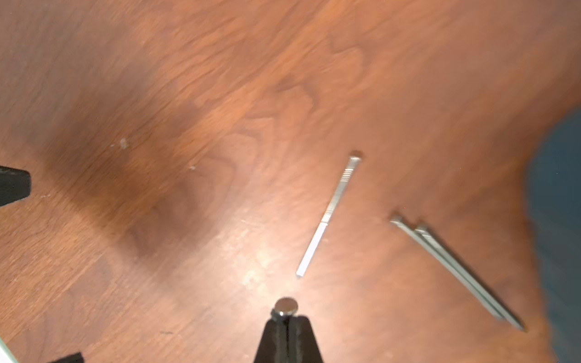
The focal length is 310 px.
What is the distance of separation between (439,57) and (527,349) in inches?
5.87

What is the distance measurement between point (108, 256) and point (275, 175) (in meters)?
0.118

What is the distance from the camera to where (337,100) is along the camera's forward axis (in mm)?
158

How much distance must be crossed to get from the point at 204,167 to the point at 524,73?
168 millimetres

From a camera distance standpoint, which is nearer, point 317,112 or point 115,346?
point 317,112

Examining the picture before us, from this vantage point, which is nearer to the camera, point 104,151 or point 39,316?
point 104,151

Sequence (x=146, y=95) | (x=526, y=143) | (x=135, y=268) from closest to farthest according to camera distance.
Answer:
(x=526, y=143), (x=146, y=95), (x=135, y=268)

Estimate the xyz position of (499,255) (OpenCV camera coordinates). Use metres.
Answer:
(0.107, 0.035, 0.159)

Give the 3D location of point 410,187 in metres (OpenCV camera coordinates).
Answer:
(0.063, 0.002, 0.160)

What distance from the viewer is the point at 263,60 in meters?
0.160

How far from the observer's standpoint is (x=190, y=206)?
7.12 inches

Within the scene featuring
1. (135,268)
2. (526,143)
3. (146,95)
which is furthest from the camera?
(135,268)

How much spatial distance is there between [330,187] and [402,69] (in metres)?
0.067

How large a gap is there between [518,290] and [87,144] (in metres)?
0.250

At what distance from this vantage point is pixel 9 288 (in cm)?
21.2

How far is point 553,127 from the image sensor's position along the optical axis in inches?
5.68

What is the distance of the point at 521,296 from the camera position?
16.1cm

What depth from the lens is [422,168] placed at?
158 mm

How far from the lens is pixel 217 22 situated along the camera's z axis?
0.523 feet

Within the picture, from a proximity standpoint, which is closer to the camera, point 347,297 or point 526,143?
point 526,143

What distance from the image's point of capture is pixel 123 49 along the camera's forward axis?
6.66 inches

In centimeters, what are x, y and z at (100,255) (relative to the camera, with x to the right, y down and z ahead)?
(-12.0, 4.3, 19.6)

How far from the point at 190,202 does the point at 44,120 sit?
10.1cm
